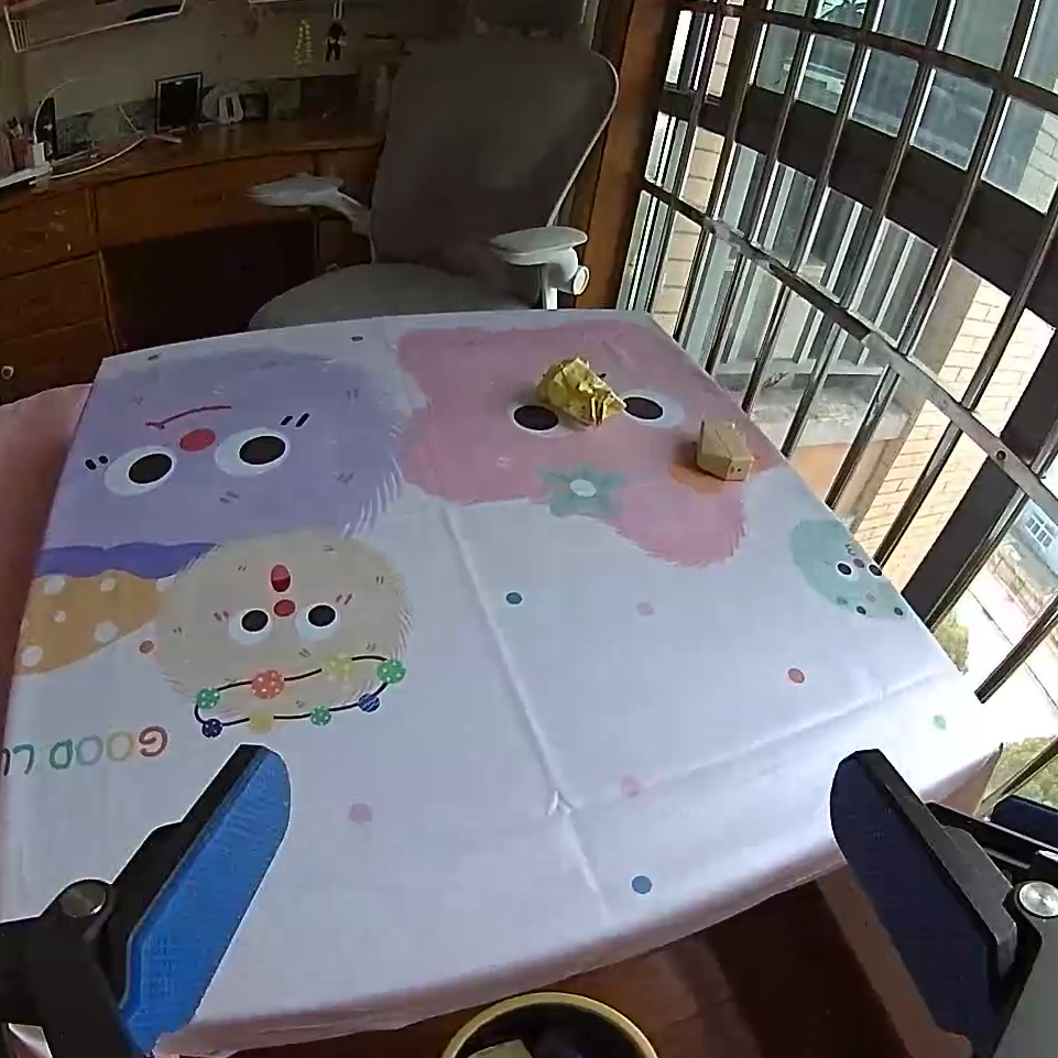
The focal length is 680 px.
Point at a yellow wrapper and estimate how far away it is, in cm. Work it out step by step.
Position in the image: (576, 391)
Edge pixels: (550, 367), (604, 419)
Size in pixels = sqrt((604 - 550)^2 + (419 - 367)^2) = 75 px
True size: about 7.4 cm
Depth = focal length * true size / size in pixels = 680 * 7.4 / 75 = 67.1 cm
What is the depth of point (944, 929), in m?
0.069
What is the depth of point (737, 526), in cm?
57.1
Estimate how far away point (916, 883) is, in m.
0.077
